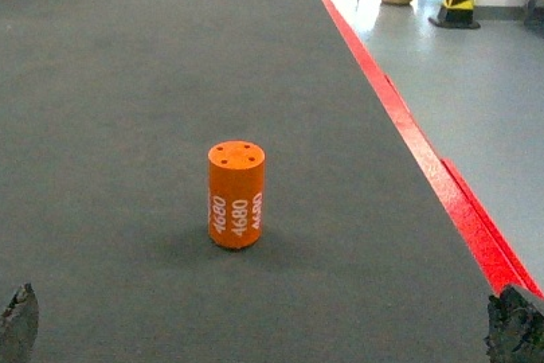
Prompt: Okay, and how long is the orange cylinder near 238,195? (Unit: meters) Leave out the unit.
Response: 0.088

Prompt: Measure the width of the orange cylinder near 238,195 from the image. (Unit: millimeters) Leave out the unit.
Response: 43

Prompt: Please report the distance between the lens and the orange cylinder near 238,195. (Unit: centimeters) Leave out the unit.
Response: 41.5

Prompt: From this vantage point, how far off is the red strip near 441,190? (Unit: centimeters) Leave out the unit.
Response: 52.7

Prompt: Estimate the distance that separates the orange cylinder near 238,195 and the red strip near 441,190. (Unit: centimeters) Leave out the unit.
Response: 23.5

